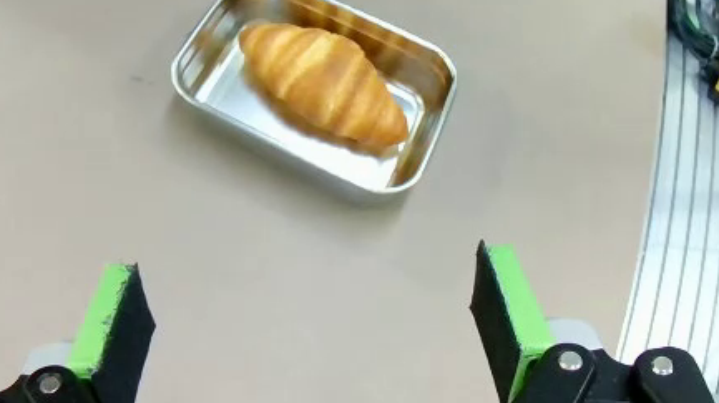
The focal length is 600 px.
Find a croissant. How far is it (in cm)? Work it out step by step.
Position in the image: (309, 68)
Edge pixels: (263, 25), (395, 143)
Size in pixels = √((395 - 263)² + (143 - 25)²) = 177 px
Actual size ≈ 13.7 cm
Depth = focal length × actual size / size in pixels = 600 × 13.7 / 177 = 46.4 cm
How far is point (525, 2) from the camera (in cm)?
55.8
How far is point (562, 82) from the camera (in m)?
0.519
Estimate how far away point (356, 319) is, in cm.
39.7
